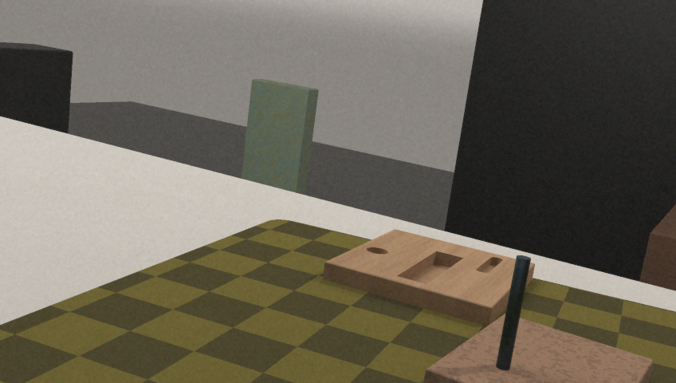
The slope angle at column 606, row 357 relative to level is 0 degrees.
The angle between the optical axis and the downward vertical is 78 degrees.
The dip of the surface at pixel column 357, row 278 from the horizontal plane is 90 degrees.
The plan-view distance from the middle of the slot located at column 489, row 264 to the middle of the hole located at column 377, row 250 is 6 cm.
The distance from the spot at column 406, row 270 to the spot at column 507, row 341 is 12 cm.
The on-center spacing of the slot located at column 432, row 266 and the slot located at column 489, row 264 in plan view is 4 cm.
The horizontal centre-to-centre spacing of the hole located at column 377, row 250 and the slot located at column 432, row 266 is 3 cm.
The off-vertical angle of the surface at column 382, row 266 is 90 degrees.
